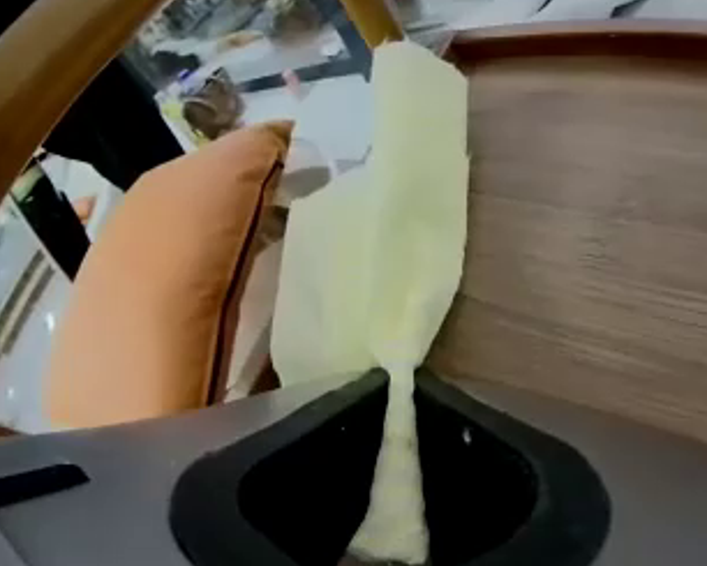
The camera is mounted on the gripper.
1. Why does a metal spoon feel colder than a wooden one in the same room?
Metal conducts heat away from your hand faster than wood does.
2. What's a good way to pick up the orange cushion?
Pinch a corner or edge firmly.
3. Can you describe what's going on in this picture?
A dark gripper is holding a limp, pale piece of material that looks like a cloth. Behind it are an orange cushion with a dark edge and a brown wood-grain surface. The background is cluttered and blurry, with some rounded wooden pieces near the top.
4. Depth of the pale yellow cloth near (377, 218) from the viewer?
12.1 cm
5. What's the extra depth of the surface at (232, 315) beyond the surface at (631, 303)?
32.3 cm
